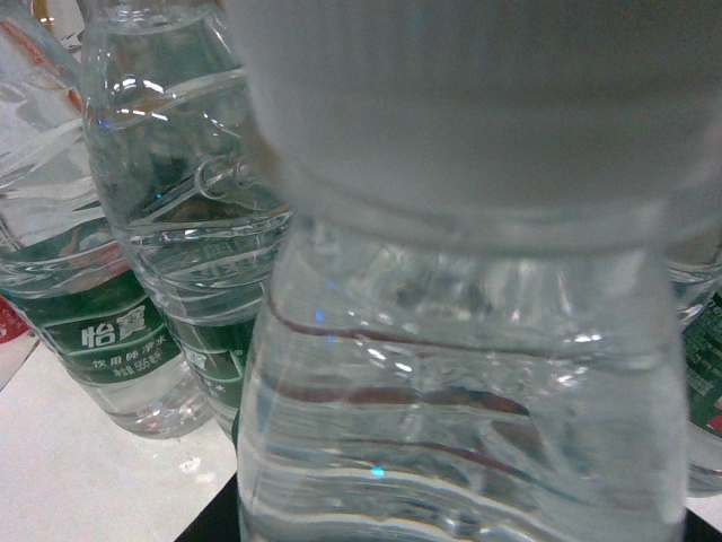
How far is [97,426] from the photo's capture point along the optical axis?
0.820ft

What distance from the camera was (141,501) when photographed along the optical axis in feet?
0.720

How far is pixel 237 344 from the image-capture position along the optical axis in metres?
0.154

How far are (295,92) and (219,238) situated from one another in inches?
3.98

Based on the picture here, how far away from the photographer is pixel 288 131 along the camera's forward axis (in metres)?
0.189

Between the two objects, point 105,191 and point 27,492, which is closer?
point 105,191

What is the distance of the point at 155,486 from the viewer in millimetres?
225

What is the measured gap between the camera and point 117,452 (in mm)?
238

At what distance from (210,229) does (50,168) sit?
0.185 ft

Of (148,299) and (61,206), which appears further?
(148,299)

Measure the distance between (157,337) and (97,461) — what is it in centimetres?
9.9

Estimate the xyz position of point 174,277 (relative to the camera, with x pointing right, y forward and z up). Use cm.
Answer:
(-6.1, 14.0, 0.1)

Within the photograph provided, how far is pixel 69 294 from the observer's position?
0.159 metres

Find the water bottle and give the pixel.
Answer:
(474,374)

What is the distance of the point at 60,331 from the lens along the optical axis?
170mm

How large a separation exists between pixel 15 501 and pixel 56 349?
106mm

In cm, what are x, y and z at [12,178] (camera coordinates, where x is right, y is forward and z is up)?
(-11.0, 13.7, 3.1)

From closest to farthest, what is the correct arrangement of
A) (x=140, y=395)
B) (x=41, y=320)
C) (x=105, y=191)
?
1. (x=105, y=191)
2. (x=41, y=320)
3. (x=140, y=395)
